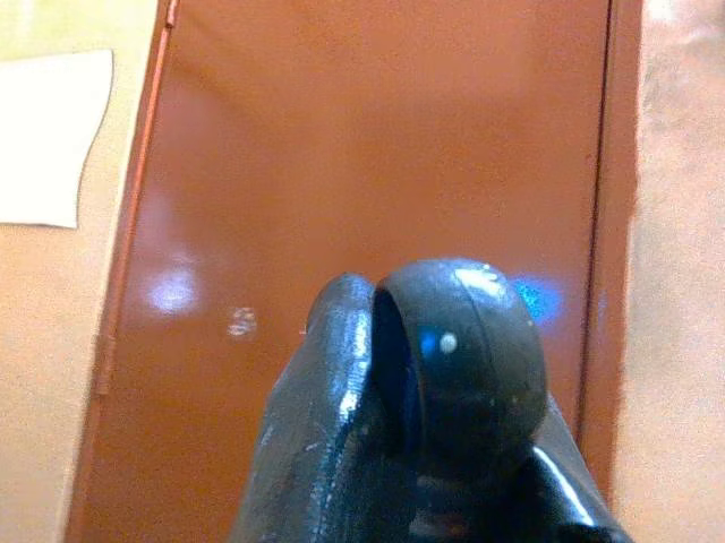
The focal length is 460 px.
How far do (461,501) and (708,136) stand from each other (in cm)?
68.8

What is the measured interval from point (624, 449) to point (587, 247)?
248 millimetres

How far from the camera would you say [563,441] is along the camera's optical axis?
6.5cm

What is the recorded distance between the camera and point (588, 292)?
580mm

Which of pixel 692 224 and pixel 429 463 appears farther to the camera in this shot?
pixel 692 224

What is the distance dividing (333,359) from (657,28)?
75.0 centimetres

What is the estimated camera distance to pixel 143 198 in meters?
0.88

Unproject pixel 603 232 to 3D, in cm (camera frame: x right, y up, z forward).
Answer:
(29.9, 4.1, 57.9)

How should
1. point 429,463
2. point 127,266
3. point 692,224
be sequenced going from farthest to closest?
point 127,266 > point 692,224 > point 429,463

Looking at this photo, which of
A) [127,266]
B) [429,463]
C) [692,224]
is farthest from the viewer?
[127,266]

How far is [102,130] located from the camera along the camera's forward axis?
3.073ft

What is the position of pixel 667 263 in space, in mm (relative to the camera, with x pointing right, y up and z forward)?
(373, 3, 569)

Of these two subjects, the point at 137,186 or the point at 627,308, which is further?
the point at 137,186

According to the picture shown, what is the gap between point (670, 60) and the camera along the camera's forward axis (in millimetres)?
604

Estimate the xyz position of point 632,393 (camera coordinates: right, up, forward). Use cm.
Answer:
(32.4, -15.6, 55.9)

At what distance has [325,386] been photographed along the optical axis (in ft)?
0.20

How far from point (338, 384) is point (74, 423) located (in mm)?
1046

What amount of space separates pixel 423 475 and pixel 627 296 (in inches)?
23.78

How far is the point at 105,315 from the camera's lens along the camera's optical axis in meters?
0.88

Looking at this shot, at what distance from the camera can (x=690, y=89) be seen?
23.21 inches

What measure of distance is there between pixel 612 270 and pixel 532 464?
1.914 feet

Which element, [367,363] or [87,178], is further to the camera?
[87,178]

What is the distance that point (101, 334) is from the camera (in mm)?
875
